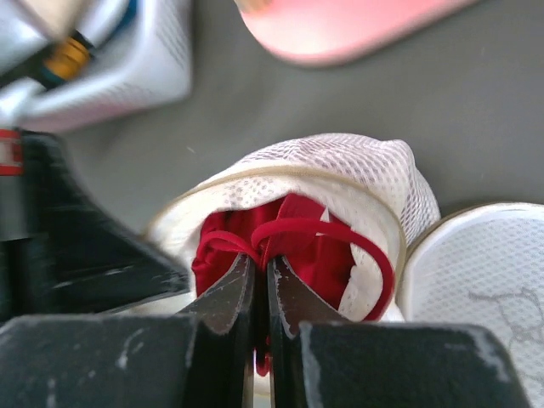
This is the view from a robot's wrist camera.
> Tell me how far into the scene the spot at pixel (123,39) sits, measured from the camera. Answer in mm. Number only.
325
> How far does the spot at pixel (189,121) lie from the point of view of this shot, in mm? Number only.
354
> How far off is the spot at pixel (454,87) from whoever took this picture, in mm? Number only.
256
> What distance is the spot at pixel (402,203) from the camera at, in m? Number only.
0.201
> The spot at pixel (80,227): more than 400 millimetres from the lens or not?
No.
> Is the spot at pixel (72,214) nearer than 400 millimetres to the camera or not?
Yes.
